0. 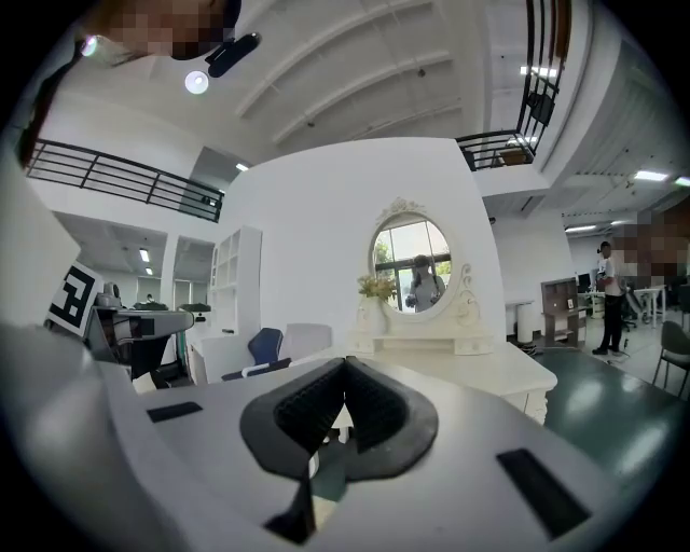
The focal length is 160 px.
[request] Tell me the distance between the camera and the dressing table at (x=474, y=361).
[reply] 50 centimeters.
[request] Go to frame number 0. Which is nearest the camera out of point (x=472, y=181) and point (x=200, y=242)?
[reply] Point (x=472, y=181).
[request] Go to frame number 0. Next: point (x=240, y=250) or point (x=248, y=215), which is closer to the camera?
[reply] Point (x=240, y=250).
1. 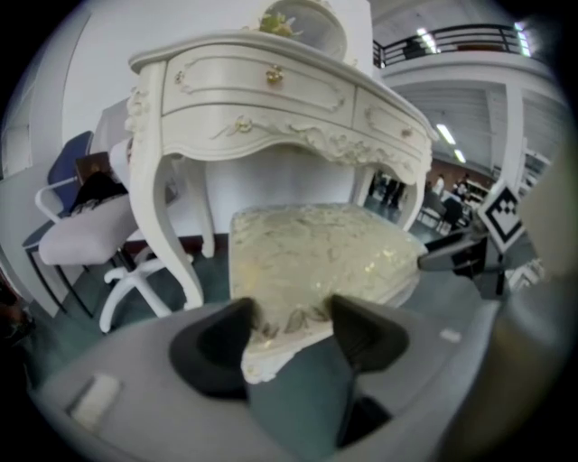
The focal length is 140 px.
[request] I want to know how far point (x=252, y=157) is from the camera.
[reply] 59 centimeters.
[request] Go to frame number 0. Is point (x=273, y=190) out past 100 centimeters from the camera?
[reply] Yes.
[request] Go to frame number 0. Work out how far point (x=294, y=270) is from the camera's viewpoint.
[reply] 134 centimeters.
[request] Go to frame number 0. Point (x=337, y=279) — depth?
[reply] 109 centimeters.
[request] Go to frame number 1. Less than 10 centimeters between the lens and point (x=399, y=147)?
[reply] No.
